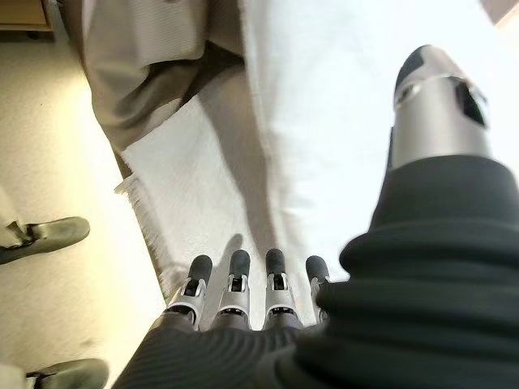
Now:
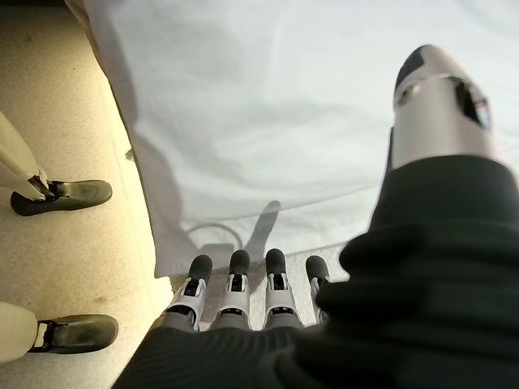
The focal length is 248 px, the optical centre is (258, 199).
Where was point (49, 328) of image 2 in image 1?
[37, 381]
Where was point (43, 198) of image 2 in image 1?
[18, 243]
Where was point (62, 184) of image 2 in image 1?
[38, 226]
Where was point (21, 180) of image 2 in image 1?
[0, 228]
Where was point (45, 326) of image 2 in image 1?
[33, 379]
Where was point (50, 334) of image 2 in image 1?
[38, 386]
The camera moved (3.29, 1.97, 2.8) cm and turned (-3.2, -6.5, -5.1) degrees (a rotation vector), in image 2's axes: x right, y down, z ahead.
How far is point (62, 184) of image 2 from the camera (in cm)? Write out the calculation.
In image 1: (38, 226)
Lens distortion: small
Without the rotation = (38, 226) rotated by (3.2, 6.5, 5.1) degrees = (83, 194)
Parallax in x = 83 − 62 = 21 px
Pixels from centre = 83 − 258 = -175 px
Depth = (focal length × move right − pixels from centre × move ahead) ÷ parallax = (248 × 3.29 − (-175) × 2.8) ÷ 21 = (815.92 − (-490)) ÷ 21 = 1305.92 ÷ 21 = 62.2 cm
